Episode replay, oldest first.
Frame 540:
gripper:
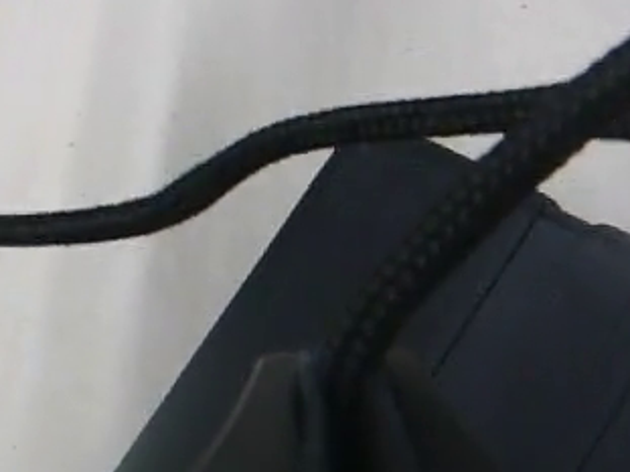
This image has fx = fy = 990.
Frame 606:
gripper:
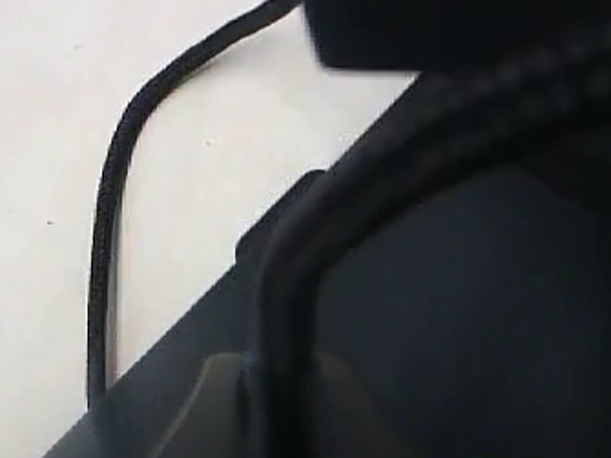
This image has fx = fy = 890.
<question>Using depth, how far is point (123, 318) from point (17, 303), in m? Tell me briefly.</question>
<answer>roughly 0.049 m</answer>
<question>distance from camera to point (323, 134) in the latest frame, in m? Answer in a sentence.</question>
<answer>It's roughly 0.274 m from the lens.</answer>
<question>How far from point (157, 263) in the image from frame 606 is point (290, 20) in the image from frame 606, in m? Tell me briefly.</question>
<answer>Approximately 0.091 m.</answer>
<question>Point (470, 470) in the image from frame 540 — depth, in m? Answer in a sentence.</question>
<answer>It's roughly 0.090 m from the lens.</answer>
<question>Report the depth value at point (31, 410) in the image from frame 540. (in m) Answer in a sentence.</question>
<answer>That's 0.346 m.</answer>
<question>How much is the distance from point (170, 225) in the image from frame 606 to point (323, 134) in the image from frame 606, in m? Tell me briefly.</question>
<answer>Looks like 0.060 m.</answer>
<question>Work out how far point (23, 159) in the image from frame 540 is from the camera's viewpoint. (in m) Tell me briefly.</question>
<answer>Roughly 0.398 m from the viewpoint.</answer>
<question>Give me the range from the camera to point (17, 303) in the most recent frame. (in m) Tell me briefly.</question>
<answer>0.315 m.</answer>
